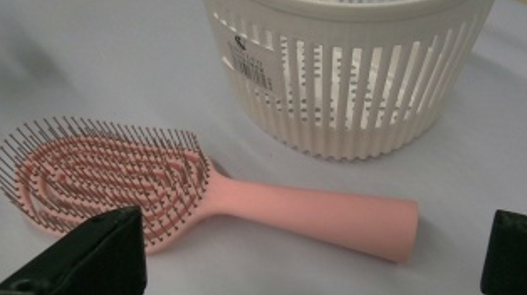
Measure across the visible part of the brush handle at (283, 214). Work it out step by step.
True size ≈ 10.0 cm
Endpoints: (208, 205), (414, 232)
Size in the image = √((414 - 208)² + (232 - 205)²) = 208 px
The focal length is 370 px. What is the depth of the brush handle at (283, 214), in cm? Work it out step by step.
Depth = focal length · true size / size in the image = 370 · 10.0 / 208 = 17.8 cm
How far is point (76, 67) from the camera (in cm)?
29.4
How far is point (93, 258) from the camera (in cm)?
6.8
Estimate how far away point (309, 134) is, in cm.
20.1
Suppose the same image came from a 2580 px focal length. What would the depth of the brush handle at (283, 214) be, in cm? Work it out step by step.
Depth = focal length · true size / size in the image = 2580 · 10.0 / 208 = 124.0 cm
